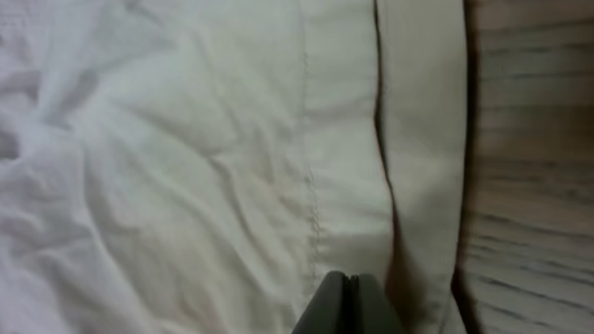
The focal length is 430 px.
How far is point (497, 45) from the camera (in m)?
0.125
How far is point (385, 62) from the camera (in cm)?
14.2
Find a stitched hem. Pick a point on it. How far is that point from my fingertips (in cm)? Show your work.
Where the fingertips would meet: at (347, 297), depth: about 9.5 cm
Stitched hem: at (342, 103), depth: about 15.0 cm
Ahead = object depth - fingertip depth = 15.0 - 9.5 = 5.5 cm
Right of the fingertips: about -0.2 cm
Down from the fingertips: about -4.8 cm
Total distance = sqrt(ahead^2 + right^2 + down^2) = sqrt(5.5^2 + (-0.2)^2 + (-4.8)^2) = 7.3 cm
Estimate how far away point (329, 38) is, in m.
0.149
